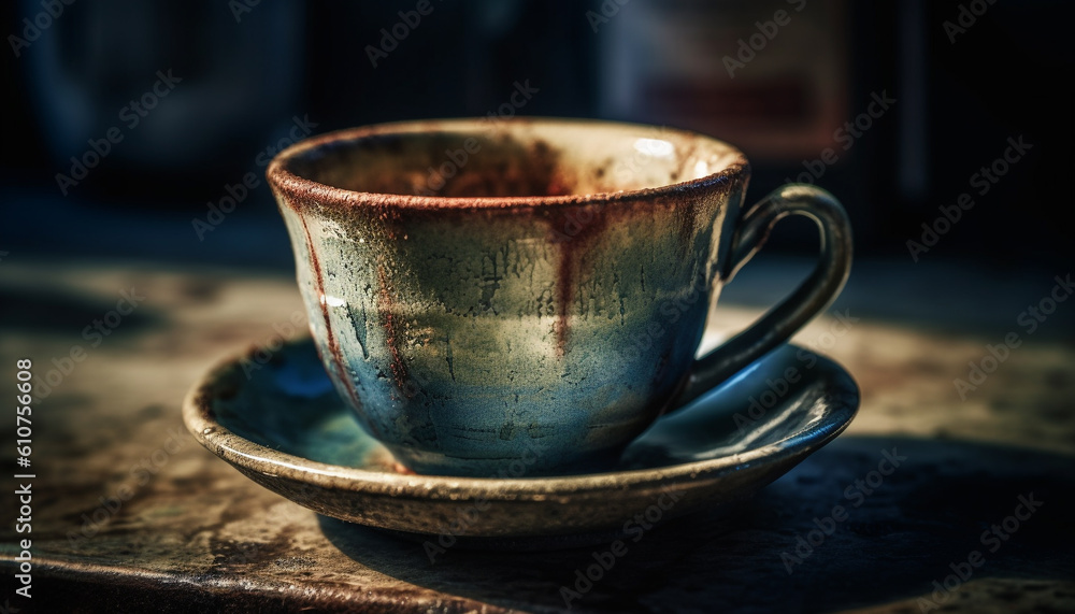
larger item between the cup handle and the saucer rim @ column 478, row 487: the saucer rim
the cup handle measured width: 2.5cm
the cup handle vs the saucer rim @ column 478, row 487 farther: the cup handle
